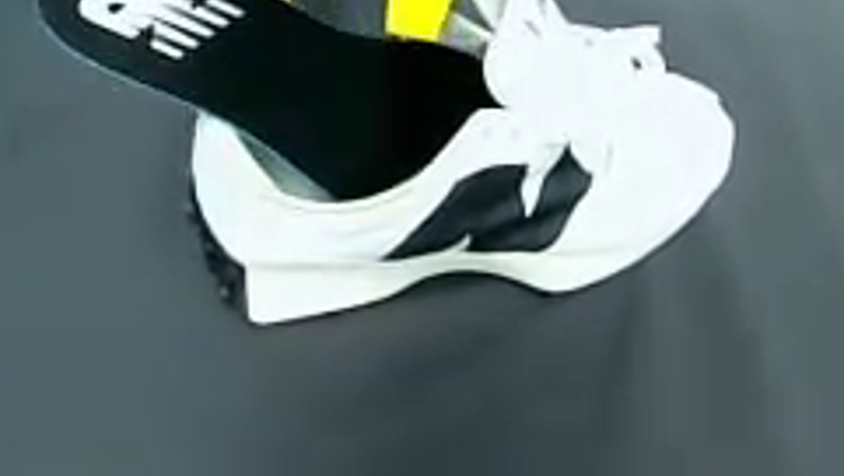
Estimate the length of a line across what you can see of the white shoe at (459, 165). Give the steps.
Physical size ≈ 24.5 cm
Endpoints: (241, 298), (655, 48)
Size in the image = √((655 − 241)² + (298 − 48)²) = 484 px
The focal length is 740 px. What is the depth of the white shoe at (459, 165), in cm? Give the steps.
Distance from the camera = focal length × physical size / size in the image = 740 × 24.5 / 484 = 37.5 cm
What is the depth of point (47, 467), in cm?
31.7
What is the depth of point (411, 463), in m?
0.34
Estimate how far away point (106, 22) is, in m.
0.23
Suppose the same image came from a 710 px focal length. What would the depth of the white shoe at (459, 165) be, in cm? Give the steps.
Distance from the camera = focal length × physical size / size in the image = 710 × 24.5 / 484 = 35.9 cm
